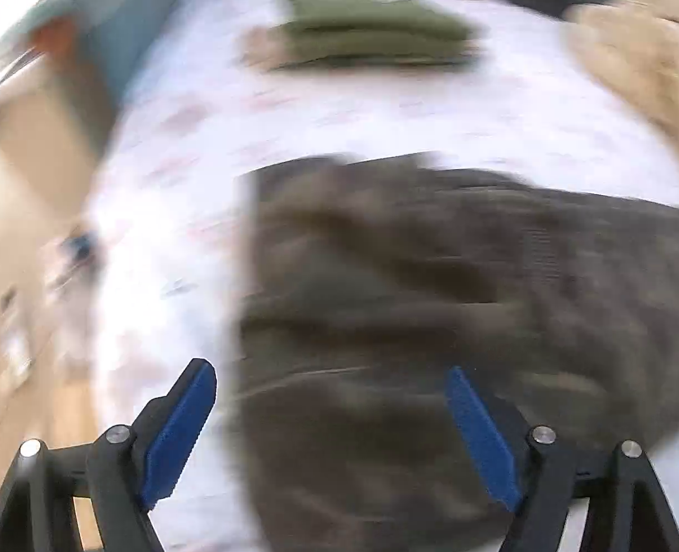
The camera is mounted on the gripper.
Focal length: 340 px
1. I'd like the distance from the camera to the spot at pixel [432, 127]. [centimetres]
36.4 centimetres
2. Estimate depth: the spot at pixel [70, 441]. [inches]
17.7 inches
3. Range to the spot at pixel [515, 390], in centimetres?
21.2 centimetres
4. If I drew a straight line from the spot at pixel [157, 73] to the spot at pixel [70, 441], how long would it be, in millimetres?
669 millimetres
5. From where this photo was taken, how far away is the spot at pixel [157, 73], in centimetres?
36.3 centimetres
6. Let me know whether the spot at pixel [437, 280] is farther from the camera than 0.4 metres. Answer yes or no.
no
